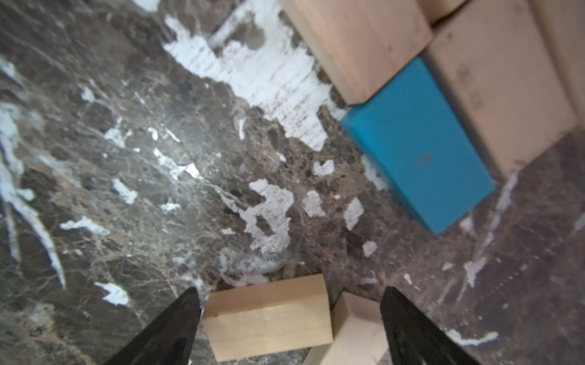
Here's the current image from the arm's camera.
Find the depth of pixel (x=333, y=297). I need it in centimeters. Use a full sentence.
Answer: From the viewpoint of this photo, pixel (x=333, y=297) is 11.5 centimeters away.
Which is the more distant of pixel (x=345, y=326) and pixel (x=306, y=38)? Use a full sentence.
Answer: When pixel (x=345, y=326) and pixel (x=306, y=38) are compared by camera distance, the farther is pixel (x=345, y=326).
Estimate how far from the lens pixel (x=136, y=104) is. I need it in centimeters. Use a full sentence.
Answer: Pixel (x=136, y=104) appears at a camera distance of 8.1 centimeters.
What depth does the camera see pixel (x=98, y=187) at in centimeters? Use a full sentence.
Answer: The camera is separated from pixel (x=98, y=187) by 9.0 centimeters.
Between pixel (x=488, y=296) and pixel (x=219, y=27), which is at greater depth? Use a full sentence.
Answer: Of the pair pixel (x=488, y=296) and pixel (x=219, y=27), the one farther out is pixel (x=488, y=296).
